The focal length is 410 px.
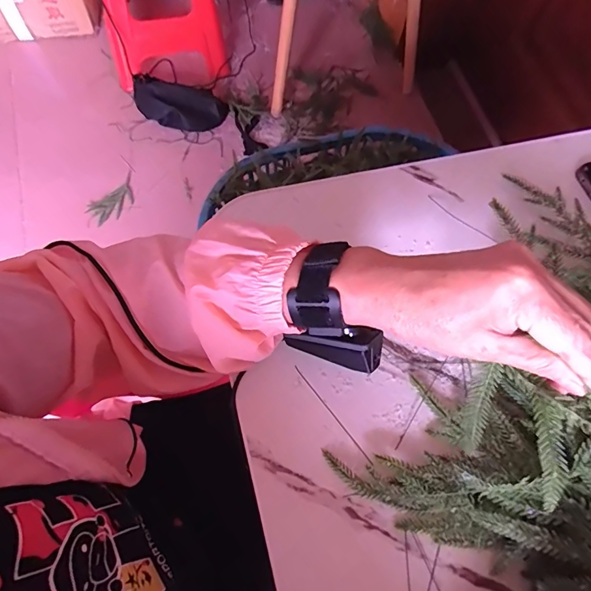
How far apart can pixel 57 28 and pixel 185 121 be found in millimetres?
634

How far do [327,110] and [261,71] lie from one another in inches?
11.86

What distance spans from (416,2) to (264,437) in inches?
55.40

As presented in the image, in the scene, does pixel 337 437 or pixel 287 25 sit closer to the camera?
pixel 337 437

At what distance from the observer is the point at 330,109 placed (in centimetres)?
138.6

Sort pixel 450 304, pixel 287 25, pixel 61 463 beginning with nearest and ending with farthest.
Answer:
1. pixel 450 304
2. pixel 61 463
3. pixel 287 25

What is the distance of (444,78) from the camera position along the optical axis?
1.594m

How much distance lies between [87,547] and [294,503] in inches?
5.34

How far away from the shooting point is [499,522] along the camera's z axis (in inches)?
10.68

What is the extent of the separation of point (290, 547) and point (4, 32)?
5.932ft

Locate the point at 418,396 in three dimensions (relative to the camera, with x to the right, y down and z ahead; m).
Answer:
(0.098, 0.081, 0.326)

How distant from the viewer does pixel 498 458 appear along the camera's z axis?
288mm

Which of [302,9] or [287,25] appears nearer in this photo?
[287,25]

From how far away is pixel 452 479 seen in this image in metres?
0.291

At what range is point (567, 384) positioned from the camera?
0.220 m

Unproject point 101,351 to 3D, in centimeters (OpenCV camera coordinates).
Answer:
(-13.8, 4.0, 28.8)

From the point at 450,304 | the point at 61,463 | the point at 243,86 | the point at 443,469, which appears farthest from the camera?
the point at 243,86

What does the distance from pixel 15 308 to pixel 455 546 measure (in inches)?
13.20

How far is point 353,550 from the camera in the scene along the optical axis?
28.4 cm

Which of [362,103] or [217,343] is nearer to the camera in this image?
[217,343]

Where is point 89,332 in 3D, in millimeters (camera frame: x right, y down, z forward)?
(-140, 25, 274)

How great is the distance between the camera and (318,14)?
156.3cm

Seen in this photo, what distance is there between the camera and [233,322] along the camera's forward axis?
279mm
